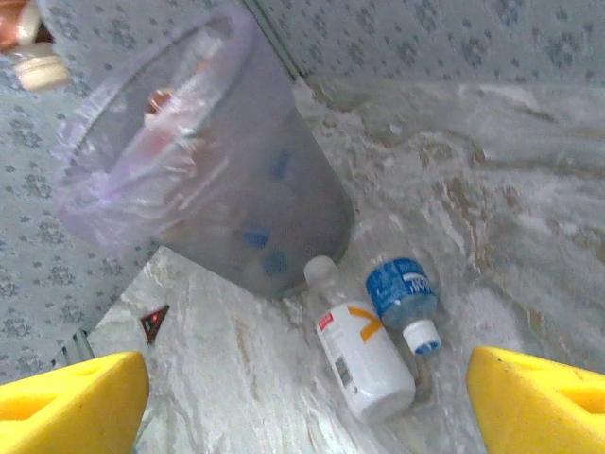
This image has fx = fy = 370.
A ruler laid along the bin would read about 35 cm.
The 3D distance between the white bottle at x=365, y=360 and the blue-label bottle at x=402, y=294 comes to 7 cm.
The camera sees the blue-label bottle at x=402, y=294 at a depth of 36 cm.
Along the camera's viewing axis, the white bottle at x=365, y=360 is 34 cm out.
